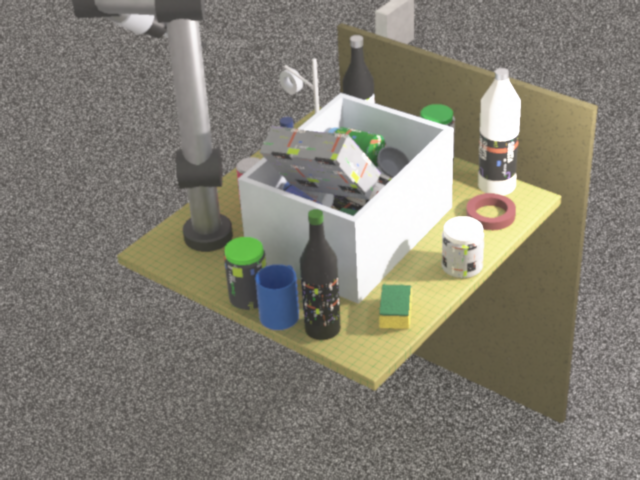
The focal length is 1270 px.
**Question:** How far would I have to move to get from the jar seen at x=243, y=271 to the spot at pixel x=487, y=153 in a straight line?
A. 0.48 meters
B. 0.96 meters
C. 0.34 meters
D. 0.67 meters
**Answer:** D. 0.67 meters

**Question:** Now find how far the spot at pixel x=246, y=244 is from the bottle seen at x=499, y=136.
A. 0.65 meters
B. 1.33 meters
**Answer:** A. 0.65 meters

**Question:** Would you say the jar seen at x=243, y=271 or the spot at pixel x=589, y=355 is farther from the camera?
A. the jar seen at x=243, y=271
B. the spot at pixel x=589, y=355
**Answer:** B. the spot at pixel x=589, y=355

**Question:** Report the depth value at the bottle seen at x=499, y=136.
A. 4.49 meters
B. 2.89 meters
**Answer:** B. 2.89 meters

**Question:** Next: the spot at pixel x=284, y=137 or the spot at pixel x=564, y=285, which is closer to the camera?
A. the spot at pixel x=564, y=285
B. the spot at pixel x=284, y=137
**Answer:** B. the spot at pixel x=284, y=137

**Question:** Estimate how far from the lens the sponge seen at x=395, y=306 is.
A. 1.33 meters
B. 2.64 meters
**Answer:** B. 2.64 meters

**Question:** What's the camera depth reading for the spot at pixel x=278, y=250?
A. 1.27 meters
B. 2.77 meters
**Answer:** B. 2.77 meters

